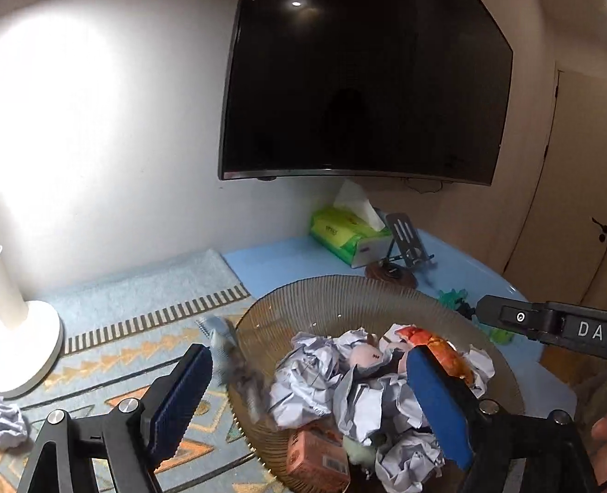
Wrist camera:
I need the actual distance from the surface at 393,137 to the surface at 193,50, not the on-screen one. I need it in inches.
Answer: About 13.1 inches
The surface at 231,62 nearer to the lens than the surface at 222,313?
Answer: Yes
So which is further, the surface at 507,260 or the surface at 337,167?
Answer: The surface at 507,260
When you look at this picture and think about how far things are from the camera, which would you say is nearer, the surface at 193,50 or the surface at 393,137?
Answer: The surface at 193,50
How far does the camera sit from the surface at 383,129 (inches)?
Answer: About 16.1 inches
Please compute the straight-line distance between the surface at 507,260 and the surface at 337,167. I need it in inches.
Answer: About 92.3 inches
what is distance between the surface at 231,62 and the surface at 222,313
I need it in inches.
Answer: About 11.5 inches
